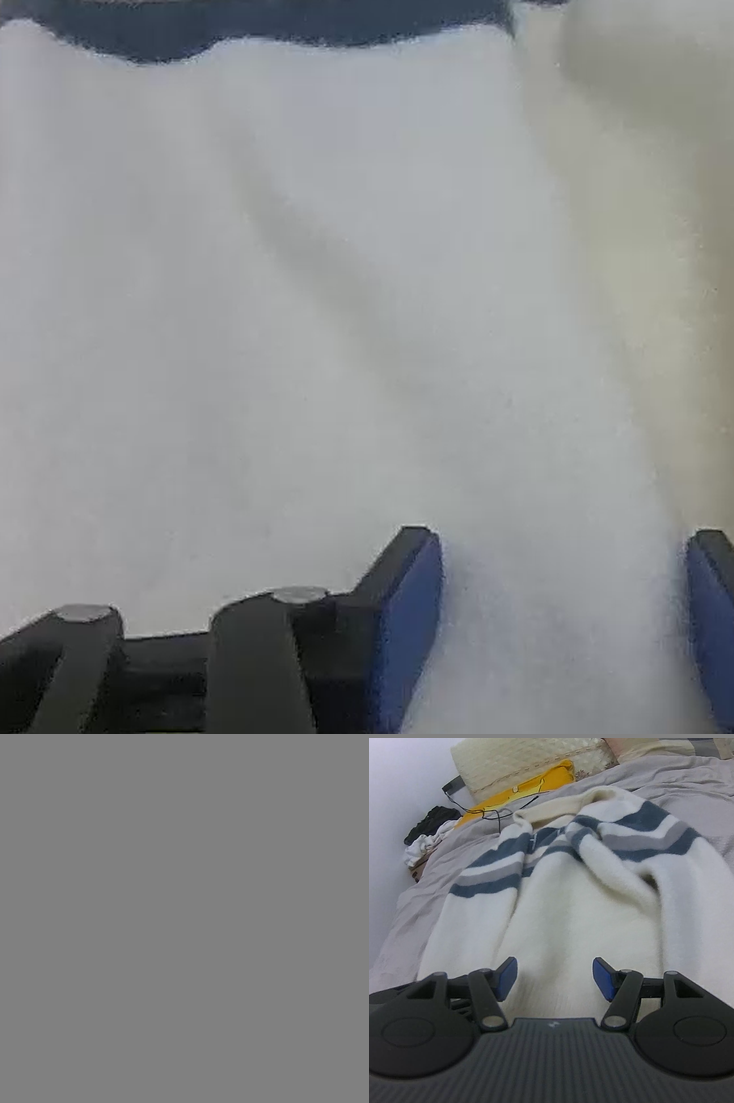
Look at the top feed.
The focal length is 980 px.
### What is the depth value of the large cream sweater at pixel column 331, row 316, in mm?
That's 205 mm.

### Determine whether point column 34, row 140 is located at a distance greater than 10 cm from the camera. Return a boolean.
true

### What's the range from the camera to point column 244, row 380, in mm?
I'd estimate 198 mm.

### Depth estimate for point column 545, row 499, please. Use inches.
Somewhere near 6.6 in.

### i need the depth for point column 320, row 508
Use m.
The camera is 0.176 m from point column 320, row 508.

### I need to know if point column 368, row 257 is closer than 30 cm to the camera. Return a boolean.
true

